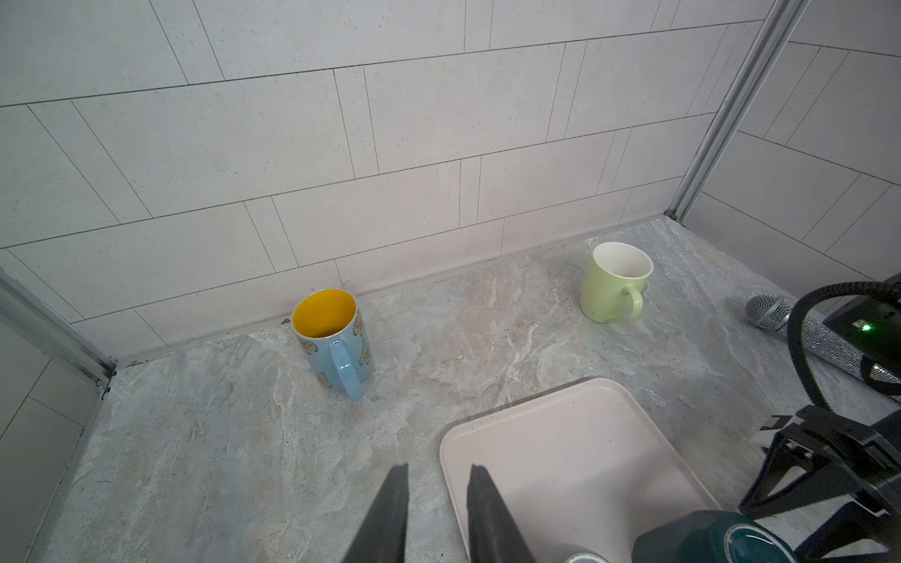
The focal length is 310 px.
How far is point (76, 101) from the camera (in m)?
0.329
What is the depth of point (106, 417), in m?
0.440
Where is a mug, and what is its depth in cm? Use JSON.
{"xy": [326, 319], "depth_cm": 43.9}
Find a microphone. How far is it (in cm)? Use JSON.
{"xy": [767, 309], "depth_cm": 48.0}
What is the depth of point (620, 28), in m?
0.469
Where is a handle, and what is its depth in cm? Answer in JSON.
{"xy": [339, 348], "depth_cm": 37.4}
